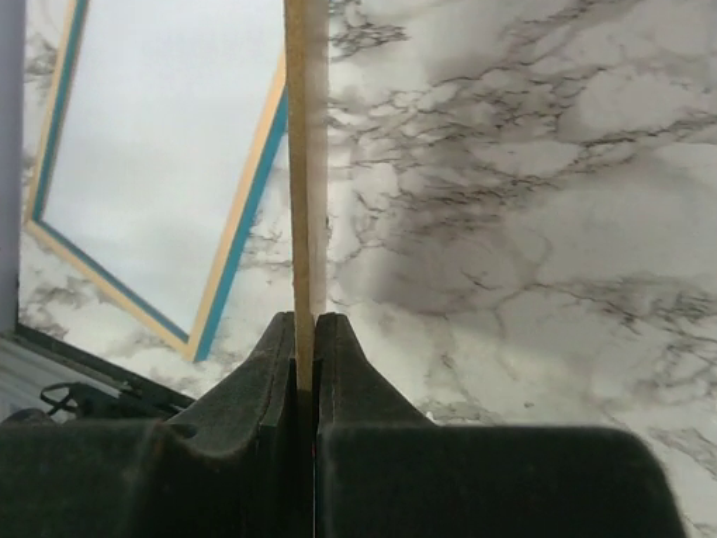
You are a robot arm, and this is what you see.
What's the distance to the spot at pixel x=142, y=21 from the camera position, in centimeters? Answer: 58.2 centimeters
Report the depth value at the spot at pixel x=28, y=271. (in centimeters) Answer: 73.9 centimeters
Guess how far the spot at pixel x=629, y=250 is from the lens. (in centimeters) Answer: 38.0 centimeters
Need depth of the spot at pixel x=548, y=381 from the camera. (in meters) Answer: 0.415 meters
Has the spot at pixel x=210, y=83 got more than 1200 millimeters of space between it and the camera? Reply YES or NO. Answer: NO
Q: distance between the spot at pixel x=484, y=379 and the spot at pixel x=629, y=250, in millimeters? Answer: 144 millimeters
